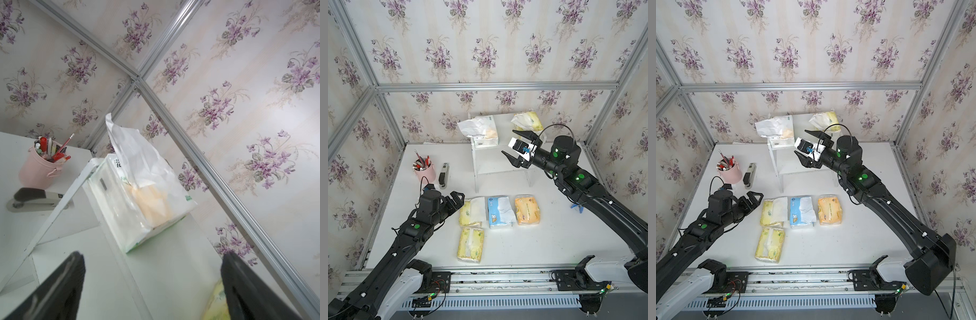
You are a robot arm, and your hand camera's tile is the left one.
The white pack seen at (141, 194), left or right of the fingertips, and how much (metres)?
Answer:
0.011 m left.
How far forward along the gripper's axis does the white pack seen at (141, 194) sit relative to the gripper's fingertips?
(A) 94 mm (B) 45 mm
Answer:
(A) 94 mm
